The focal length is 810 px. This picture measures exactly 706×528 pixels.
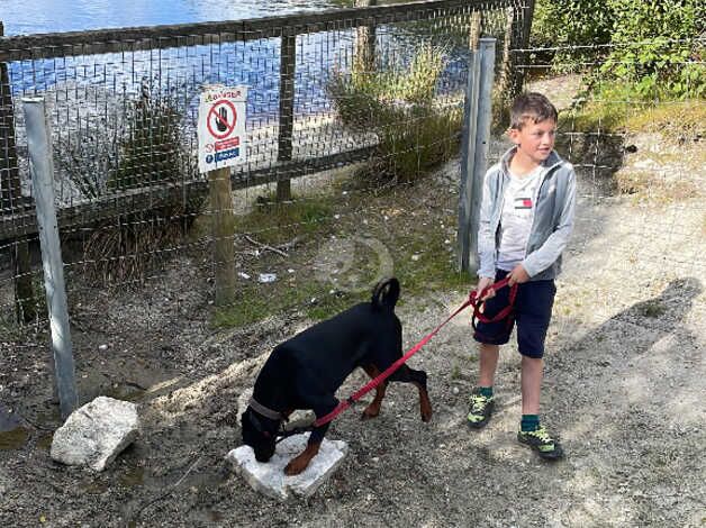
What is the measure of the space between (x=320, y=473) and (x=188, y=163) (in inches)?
117

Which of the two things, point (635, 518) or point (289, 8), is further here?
point (289, 8)

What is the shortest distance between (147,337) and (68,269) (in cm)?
97

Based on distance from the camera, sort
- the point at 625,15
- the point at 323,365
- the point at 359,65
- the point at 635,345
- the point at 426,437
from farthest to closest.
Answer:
the point at 625,15, the point at 359,65, the point at 635,345, the point at 426,437, the point at 323,365

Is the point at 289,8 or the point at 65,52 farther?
the point at 289,8

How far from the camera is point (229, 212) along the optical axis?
5480 mm

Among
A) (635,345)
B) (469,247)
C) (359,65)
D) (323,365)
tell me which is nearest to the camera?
(323,365)

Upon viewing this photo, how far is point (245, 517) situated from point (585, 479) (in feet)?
5.26

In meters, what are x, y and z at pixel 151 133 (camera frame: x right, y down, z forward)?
(-1.44, -0.93, 5.79)

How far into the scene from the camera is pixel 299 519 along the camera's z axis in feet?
11.9

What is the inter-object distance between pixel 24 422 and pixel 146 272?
1.68 m

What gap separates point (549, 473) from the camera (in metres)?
3.91

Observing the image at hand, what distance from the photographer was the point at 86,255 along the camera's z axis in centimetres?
574

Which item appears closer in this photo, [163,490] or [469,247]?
[163,490]

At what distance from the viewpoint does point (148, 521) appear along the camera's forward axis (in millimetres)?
3635

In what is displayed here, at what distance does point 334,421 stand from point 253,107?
12.0ft

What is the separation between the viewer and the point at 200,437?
421 centimetres

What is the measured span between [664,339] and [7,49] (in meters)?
4.33

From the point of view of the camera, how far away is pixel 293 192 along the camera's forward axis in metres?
7.15

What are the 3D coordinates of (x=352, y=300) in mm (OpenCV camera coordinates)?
(-4, 253, 5637)

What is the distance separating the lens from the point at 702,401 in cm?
439

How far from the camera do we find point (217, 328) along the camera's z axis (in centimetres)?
538

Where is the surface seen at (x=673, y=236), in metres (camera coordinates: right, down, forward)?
(2.40, -0.21, 6.07)
